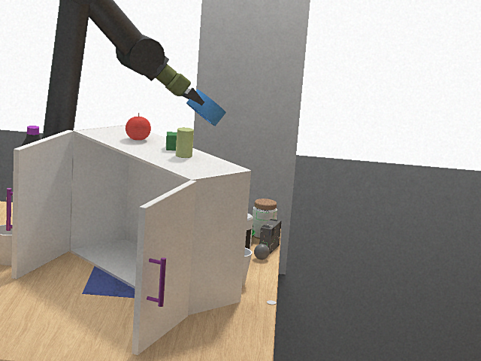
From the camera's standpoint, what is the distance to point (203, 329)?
7.638 ft

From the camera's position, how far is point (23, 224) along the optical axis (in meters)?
2.50

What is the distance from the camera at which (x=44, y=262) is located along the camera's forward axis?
2620 millimetres

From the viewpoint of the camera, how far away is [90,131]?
2.64 m

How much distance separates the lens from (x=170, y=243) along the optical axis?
2232 millimetres

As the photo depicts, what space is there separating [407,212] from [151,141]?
148.87 inches

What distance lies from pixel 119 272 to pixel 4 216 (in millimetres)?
511

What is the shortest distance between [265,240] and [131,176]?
1.249 ft

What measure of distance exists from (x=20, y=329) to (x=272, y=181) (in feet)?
9.12

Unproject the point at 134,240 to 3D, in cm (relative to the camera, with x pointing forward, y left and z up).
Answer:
(279.2, 27.1, -15.3)

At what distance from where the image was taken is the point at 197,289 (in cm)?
239.4

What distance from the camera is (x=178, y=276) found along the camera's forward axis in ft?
7.54

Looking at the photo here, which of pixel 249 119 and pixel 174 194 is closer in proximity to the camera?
pixel 174 194

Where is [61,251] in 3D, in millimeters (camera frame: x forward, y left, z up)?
(2684, 440, -174)

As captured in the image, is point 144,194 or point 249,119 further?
point 249,119

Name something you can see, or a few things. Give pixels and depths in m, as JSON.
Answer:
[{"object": "ball", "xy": [261, 251], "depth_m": 2.750}, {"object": "box", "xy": [270, 234], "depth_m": 2.797}]

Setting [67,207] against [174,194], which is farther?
[67,207]

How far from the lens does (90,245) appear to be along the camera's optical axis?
2756mm
